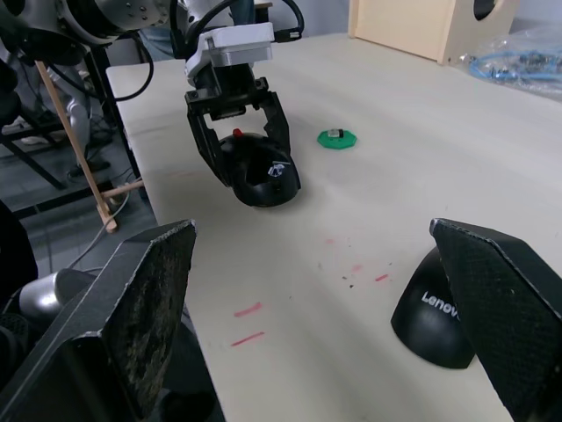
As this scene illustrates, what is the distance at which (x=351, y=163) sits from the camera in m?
0.378

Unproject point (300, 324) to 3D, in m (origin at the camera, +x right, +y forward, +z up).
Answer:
(0.013, 0.222, -0.076)

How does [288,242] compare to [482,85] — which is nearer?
[288,242]

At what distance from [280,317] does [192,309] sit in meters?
0.061

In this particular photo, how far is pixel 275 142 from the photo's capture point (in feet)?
1.056

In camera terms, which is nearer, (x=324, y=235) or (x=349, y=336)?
(x=349, y=336)

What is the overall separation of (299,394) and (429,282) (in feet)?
0.337

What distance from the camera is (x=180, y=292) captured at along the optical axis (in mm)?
87

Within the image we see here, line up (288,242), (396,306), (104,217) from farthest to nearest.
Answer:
(104,217) → (288,242) → (396,306)

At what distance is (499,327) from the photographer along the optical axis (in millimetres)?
71

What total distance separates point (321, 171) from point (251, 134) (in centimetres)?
8.7

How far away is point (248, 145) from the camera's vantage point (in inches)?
12.34

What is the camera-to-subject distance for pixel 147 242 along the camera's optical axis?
7.4 centimetres

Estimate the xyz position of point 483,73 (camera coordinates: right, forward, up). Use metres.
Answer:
(0.342, 0.570, 0.226)

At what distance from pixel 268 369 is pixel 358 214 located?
0.161m

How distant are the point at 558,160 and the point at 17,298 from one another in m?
0.623

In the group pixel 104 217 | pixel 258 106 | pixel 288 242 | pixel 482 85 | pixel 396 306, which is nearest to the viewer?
pixel 396 306

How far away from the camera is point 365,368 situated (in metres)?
0.197

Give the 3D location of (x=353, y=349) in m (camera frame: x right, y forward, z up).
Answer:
(0.044, 0.207, -0.086)

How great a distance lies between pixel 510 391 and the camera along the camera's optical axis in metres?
0.068

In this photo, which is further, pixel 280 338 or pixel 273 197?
pixel 273 197

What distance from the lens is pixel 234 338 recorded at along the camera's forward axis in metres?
0.216

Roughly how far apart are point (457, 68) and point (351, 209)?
1.588 feet
